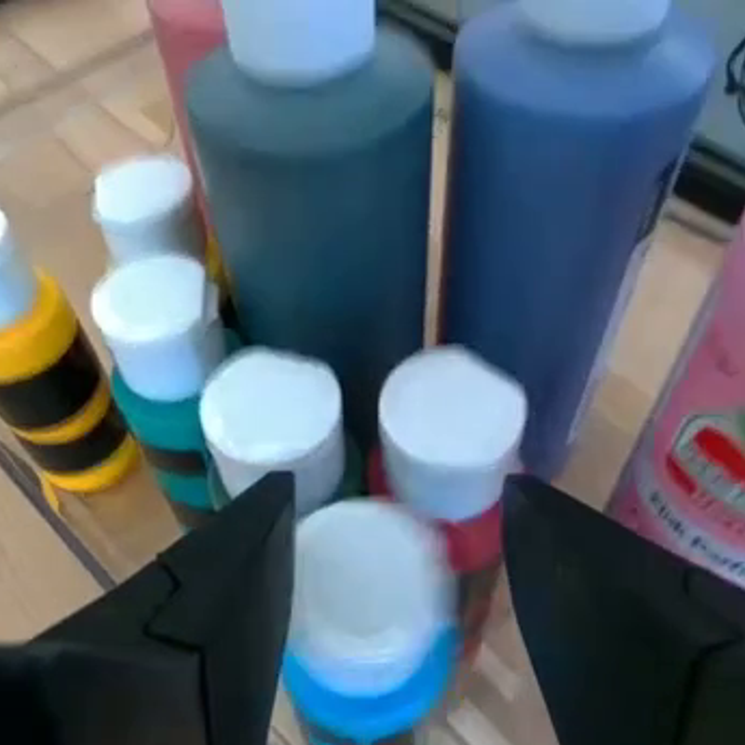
If the picture were mirrored vertically, on which side of the small blue white-capped paint bottle located at (359,616) would the purple bottle located at (569,154) show up, right or left? Answer: right
Pick the item nearer the photo's right edge: the small blue white-capped paint bottle located at (359,616) or the purple bottle located at (569,154)? Answer: the purple bottle
